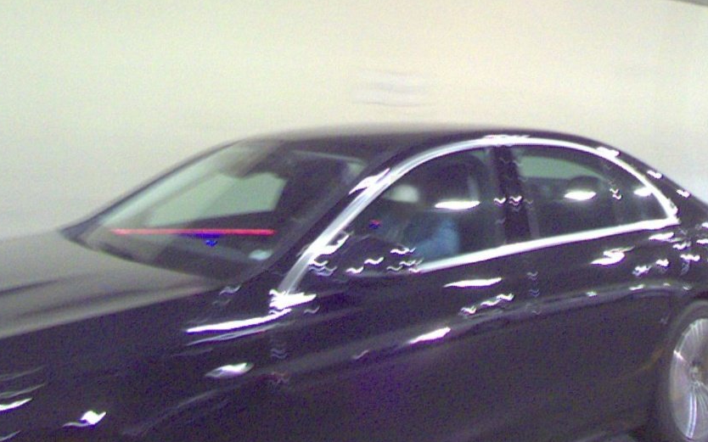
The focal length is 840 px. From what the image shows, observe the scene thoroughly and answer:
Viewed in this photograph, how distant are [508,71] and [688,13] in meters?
3.56

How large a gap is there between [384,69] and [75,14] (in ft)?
9.88

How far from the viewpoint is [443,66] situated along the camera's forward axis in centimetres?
866

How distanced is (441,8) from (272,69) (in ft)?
6.73

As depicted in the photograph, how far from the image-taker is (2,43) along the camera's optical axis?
20.0 ft

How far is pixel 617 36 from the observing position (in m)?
10.3

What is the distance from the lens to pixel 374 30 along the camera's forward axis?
8.05 m

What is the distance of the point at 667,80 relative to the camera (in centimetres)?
1116

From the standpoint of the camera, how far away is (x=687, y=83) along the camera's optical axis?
37.6ft

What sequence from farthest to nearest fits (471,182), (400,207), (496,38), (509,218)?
1. (496,38)
2. (509,218)
3. (400,207)
4. (471,182)

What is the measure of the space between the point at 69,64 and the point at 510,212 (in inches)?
141

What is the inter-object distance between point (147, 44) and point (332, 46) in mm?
1800

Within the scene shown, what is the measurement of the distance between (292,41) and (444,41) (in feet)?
6.11

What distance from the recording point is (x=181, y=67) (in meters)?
6.91

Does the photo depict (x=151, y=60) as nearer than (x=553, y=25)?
Yes

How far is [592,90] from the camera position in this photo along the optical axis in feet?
33.4

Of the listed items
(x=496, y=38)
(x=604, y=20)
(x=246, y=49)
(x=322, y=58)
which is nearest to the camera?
(x=246, y=49)

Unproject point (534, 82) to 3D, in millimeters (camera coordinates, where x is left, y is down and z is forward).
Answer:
(-2093, -1535, 9562)

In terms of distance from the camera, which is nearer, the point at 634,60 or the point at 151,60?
the point at 151,60

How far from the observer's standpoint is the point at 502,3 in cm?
891

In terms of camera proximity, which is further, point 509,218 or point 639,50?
point 639,50

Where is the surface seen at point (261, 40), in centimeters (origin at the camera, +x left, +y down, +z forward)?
(82, -153, 731)

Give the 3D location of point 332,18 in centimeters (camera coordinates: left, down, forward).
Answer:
(20, -181, 768)
